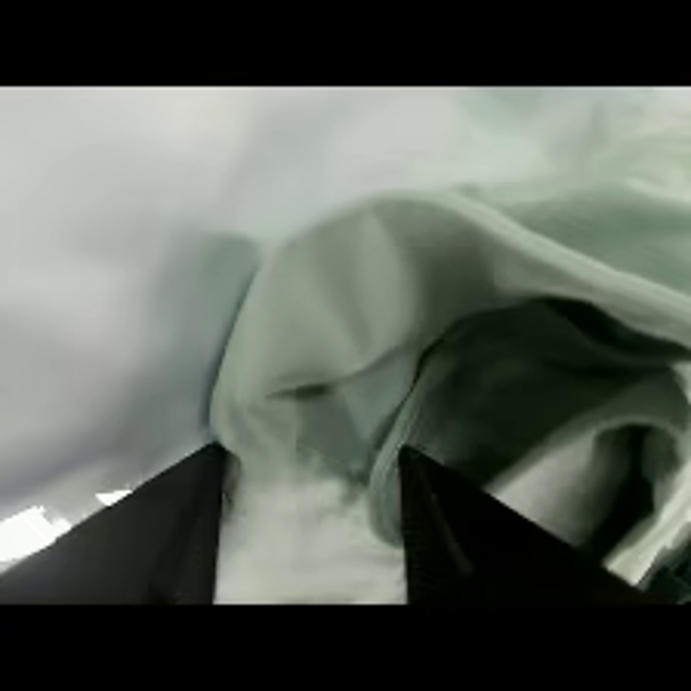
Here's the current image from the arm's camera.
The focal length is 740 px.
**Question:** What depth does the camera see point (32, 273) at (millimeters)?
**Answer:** 134 millimeters

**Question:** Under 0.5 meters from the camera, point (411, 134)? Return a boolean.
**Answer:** true

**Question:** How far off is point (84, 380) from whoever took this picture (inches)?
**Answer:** 6 inches

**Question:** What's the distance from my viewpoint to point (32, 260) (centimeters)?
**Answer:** 13 centimeters

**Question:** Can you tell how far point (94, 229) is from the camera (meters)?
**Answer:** 0.14 meters

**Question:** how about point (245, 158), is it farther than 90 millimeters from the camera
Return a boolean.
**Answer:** true

